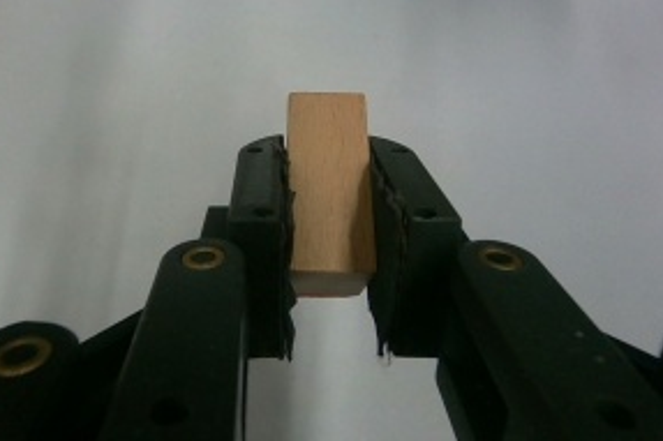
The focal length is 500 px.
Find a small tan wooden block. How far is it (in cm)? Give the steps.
Location: (333, 255)
Edge pixels: (296, 195), (370, 193)
Apparent span = sqrt((370 - 296)^2 + (195 - 193)^2) = 74 px
Physical span: about 1.3 cm
Depth = focal length * physical span / apparent span = 500 * 1.3 / 74 = 8.8 cm
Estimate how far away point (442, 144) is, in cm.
17.4
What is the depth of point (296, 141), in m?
0.096
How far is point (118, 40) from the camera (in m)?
0.193
